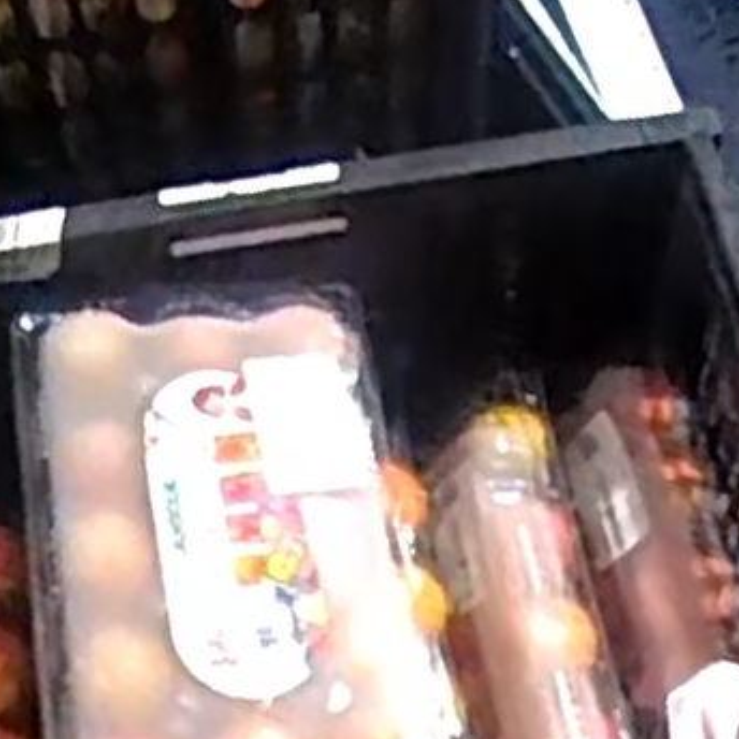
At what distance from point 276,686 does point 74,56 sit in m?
0.403

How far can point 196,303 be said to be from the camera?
0.675m

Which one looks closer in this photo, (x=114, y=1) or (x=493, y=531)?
(x=493, y=531)

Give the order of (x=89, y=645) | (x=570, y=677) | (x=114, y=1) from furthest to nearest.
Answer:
1. (x=114, y=1)
2. (x=570, y=677)
3. (x=89, y=645)

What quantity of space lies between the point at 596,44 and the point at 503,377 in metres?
0.785

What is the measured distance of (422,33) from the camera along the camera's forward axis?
860mm

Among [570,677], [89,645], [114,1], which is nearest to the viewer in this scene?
[89,645]

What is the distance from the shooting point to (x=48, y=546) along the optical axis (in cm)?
61.3

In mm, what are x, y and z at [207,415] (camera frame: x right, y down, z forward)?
(-65, 18, 628)

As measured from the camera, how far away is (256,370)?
64.4cm

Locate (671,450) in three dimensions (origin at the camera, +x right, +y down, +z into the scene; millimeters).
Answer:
(130, 34, 686)

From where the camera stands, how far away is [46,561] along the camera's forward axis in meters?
0.608

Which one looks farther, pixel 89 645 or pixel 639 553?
pixel 639 553

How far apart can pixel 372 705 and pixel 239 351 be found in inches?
6.13

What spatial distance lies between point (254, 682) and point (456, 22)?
1.397ft

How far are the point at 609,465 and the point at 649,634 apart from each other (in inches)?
2.86

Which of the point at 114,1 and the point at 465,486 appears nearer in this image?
the point at 465,486

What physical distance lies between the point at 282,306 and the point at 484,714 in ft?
0.625

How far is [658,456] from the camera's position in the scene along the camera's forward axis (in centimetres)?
68.5

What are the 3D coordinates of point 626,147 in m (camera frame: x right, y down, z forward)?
(0.107, -0.093, 0.653)

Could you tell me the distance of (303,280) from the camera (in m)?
0.676

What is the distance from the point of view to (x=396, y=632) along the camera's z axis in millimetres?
621

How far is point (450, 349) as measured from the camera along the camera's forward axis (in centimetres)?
69.8
